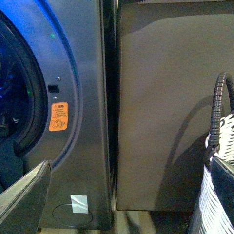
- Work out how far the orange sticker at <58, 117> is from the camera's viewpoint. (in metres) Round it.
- Estimated at 0.33 m.
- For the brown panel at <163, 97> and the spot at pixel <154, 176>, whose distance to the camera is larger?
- I think the spot at pixel <154, 176>.
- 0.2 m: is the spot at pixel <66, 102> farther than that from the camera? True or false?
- True
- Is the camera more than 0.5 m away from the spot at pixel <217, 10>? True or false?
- False
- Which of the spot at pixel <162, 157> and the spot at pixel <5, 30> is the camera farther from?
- The spot at pixel <162, 157>, by depth.
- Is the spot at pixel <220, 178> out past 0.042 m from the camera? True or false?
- True
